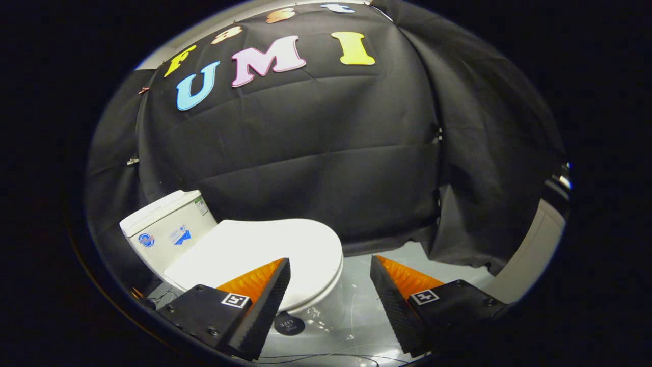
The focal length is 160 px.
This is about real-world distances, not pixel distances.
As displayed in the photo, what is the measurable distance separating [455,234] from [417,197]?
1.197 ft

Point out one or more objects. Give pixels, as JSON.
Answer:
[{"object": "grey glossy floor", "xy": [367, 311]}, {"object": "small round black sticker", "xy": [289, 323]}, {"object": "bowl", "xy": [326, 306]}]

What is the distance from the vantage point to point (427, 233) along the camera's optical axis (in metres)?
0.992

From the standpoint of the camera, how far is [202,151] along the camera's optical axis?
0.635 meters

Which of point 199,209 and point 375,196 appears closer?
point 199,209

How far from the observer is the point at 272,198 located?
75.1 cm

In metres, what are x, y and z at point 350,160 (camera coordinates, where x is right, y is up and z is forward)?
(0.087, 0.128, 0.708)

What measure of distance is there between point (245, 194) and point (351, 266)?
2.572 feet

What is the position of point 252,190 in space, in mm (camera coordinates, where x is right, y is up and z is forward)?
(-378, -28, 730)

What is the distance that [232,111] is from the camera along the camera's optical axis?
23.07 inches

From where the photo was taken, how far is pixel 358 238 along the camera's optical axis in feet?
2.987

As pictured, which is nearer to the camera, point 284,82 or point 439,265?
point 284,82

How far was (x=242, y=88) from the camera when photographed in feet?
1.786

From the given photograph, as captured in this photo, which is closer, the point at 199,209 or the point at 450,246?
the point at 199,209

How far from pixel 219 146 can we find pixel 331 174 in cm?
57.6

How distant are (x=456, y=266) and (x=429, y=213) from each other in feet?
1.514

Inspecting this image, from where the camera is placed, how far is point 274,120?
625 millimetres

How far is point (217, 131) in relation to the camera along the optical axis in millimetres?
612
